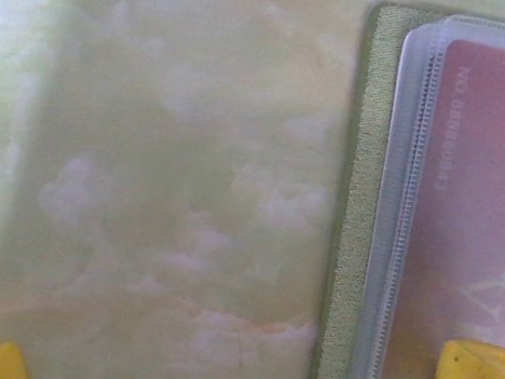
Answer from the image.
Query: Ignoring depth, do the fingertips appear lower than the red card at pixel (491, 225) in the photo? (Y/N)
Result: Y
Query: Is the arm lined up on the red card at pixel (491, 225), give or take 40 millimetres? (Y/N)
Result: N
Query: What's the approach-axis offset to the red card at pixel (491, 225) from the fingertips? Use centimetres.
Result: 1.1 centimetres
